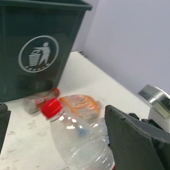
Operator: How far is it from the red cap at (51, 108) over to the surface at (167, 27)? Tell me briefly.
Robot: Somewhere around 673 mm.
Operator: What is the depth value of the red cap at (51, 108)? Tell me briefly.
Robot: About 227 mm.
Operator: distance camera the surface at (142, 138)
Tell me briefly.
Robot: Around 82 mm.
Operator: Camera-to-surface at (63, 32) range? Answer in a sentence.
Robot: It's roughly 483 mm from the lens.
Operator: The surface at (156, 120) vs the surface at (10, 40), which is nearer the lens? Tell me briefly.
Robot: The surface at (156, 120), it seems.
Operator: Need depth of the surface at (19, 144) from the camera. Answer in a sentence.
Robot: It's about 444 mm away.
